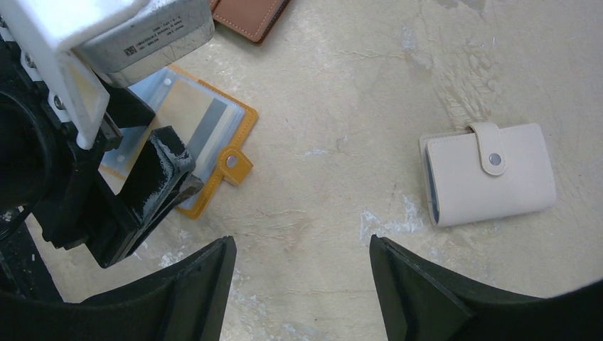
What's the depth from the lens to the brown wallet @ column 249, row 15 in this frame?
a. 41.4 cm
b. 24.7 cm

b

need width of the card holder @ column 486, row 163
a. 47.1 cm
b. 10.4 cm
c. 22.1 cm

b

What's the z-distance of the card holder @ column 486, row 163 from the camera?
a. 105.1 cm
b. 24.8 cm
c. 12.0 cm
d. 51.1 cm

b

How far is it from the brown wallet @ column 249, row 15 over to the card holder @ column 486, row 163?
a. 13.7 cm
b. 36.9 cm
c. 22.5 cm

c

